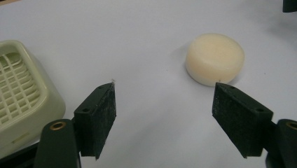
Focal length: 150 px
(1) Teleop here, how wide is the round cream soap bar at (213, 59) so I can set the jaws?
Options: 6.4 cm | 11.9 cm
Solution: 6.4 cm
